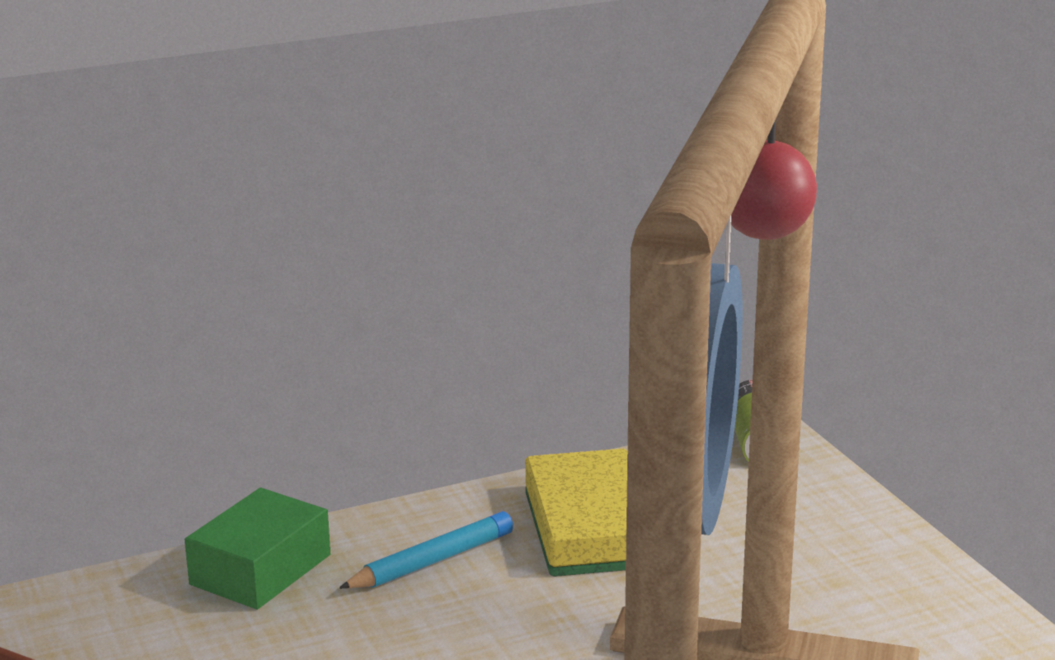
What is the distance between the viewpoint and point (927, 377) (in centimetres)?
339.5

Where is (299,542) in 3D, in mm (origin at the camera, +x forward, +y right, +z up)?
(1047, -129, -121)

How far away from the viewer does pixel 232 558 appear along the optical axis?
3.350ft

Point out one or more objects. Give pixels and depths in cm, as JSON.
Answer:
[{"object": "block", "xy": [257, 547], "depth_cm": 102.6}, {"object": "sponge", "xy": [579, 510], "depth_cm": 107.1}]

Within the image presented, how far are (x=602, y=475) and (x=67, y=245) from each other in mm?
3102

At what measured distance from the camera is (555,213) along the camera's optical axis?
4.162 m

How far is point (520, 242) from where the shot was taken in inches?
157.65

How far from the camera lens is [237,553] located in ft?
3.347

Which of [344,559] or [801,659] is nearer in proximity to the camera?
[801,659]

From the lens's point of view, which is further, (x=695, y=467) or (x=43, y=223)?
(x=43, y=223)

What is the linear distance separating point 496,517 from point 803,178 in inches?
14.97

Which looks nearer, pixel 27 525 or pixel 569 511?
pixel 569 511

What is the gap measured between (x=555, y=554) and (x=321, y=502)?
6.535 feet

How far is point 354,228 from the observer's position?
409.2 cm

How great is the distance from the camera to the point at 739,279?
0.741 m

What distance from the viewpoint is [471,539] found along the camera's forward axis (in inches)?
42.33

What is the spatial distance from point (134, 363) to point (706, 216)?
301.4cm

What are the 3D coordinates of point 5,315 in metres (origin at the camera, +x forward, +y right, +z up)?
(3.683, -1.043, 0.029)
